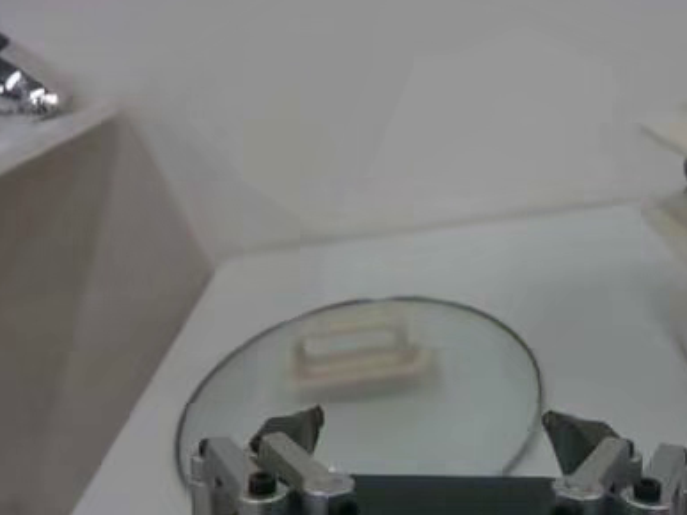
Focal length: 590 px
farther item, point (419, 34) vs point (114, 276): point (114, 276)
